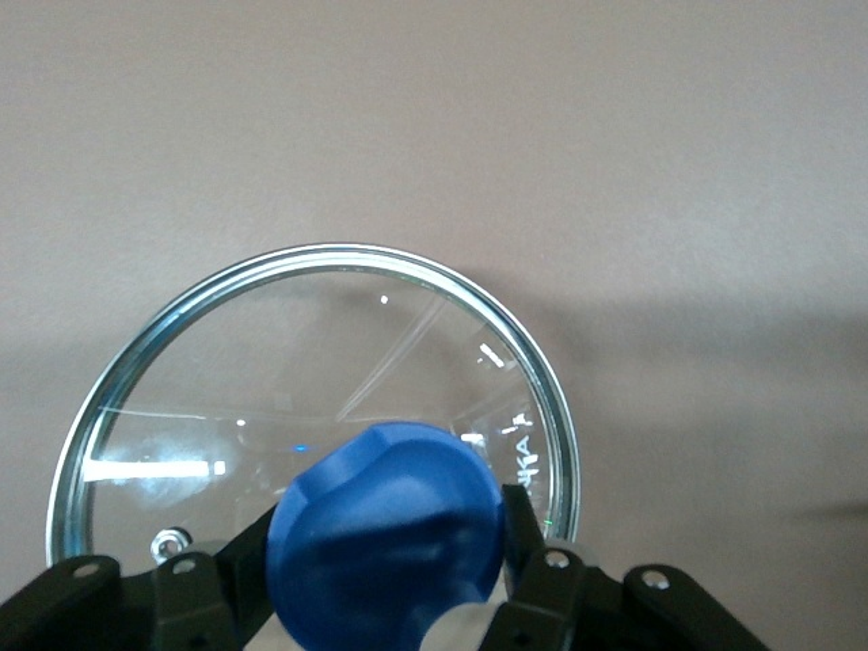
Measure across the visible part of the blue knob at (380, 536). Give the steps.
Physical span: about 5.6 cm
Opposite edges: (269, 536), (502, 536)
Span in the image = 502 - 269 = 233 px
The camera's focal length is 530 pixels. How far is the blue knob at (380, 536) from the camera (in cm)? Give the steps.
Depth = focal length * physical span / span in the image = 530 * 5.6 / 233 = 12.7 cm
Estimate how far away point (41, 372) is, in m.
0.252
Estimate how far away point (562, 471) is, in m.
0.196
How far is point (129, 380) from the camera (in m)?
0.183
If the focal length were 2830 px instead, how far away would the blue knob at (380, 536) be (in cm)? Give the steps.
Depth = focal length * physical span / span in the image = 2830 * 5.6 / 233 = 68.0 cm
